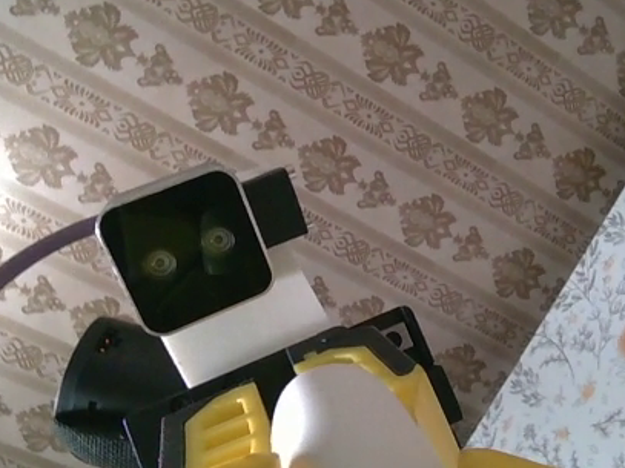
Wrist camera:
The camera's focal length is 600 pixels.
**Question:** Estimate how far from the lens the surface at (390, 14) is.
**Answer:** 65.9 centimeters

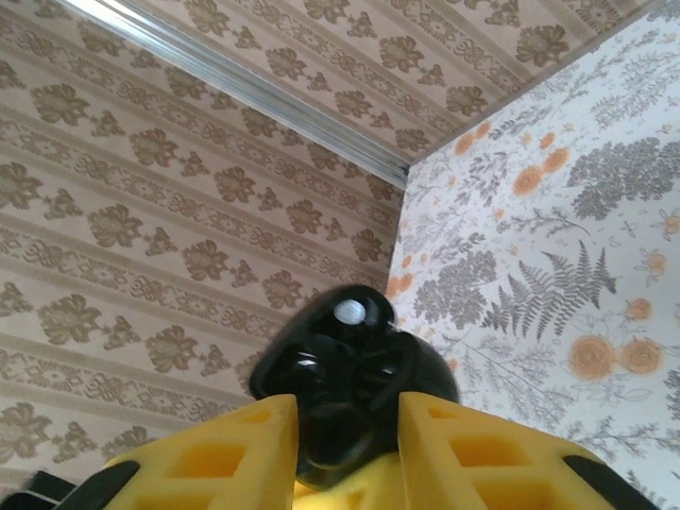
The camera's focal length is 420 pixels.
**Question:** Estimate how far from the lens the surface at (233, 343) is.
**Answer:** 64.4 centimeters

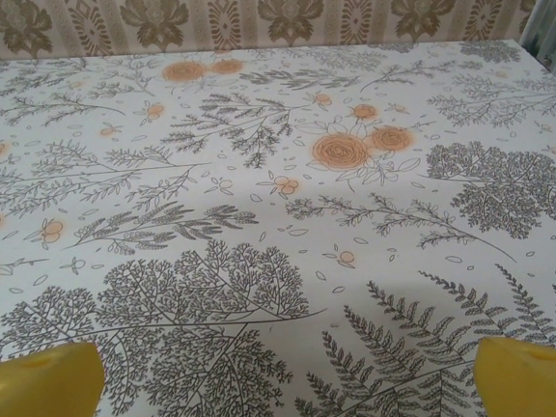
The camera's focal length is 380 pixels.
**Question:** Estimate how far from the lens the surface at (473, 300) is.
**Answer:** 18.8 centimeters

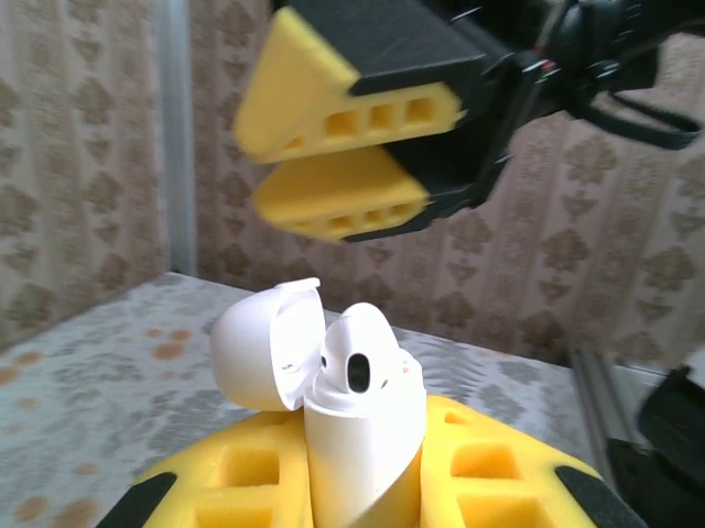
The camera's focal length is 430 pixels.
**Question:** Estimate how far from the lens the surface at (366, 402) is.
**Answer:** 6.5 centimeters

